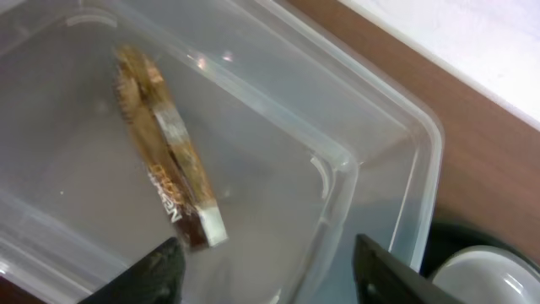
hmm, the brown-gold wrapper... left of my hand or right?
Answer:
left
How far is it, along the gripper's heading, from the fingertips to the brown-gold wrapper? I need it in mm.
Answer:
about 120 mm
